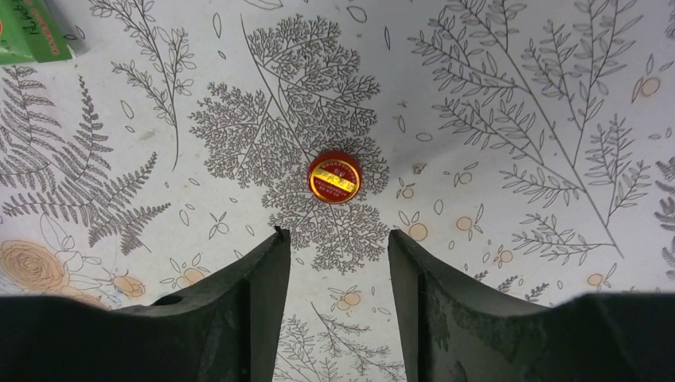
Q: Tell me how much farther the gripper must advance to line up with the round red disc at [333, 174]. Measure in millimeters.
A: 29
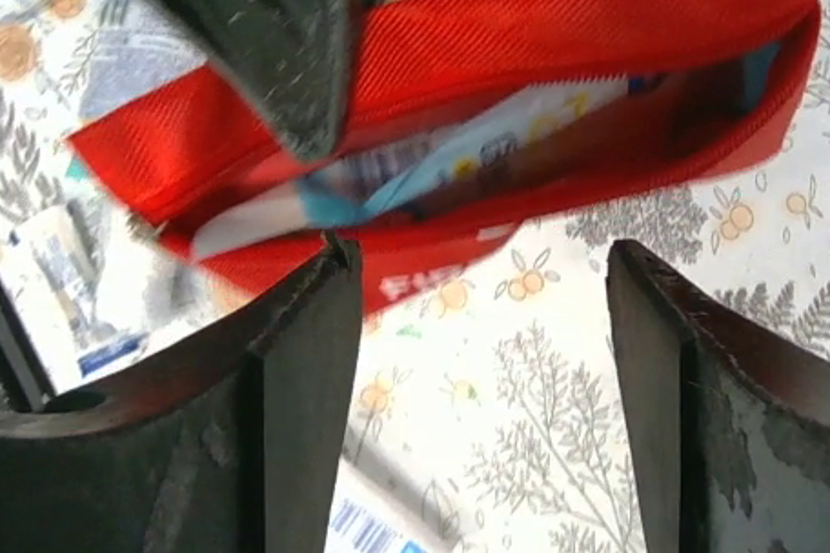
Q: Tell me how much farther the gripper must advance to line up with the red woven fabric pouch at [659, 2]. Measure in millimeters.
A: 53
